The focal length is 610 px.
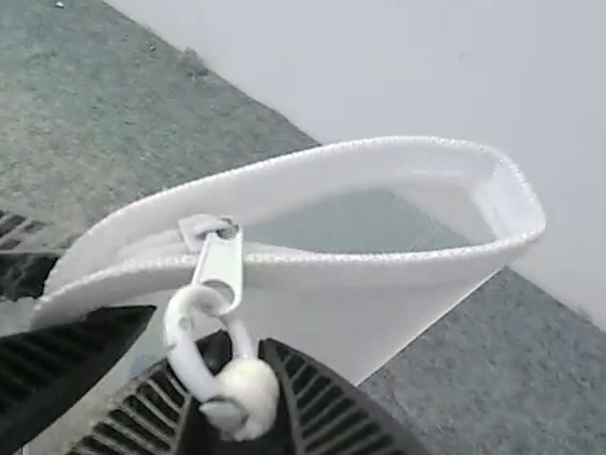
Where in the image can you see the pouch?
(371, 245)

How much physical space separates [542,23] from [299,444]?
1.217 feet

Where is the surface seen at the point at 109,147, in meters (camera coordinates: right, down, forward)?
(-0.136, -0.056, 0.424)

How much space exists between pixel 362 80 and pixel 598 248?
0.687 ft

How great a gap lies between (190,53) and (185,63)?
0.047 ft

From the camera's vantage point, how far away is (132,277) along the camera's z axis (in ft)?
0.442

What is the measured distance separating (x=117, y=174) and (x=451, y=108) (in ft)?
0.793

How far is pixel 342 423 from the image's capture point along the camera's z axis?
3.89 inches

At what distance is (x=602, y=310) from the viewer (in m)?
0.441

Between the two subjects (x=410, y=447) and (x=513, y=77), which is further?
(x=513, y=77)

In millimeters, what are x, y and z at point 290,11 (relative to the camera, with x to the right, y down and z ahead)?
(-10, -169, 474)

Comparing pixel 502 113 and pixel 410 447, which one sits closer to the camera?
pixel 410 447

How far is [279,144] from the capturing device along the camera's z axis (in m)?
0.481

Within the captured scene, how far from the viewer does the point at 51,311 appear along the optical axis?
0.141 meters

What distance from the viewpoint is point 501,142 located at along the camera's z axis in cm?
43.9

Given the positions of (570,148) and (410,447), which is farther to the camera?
(570,148)

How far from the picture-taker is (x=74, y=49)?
493mm

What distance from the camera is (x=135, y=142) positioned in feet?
1.426
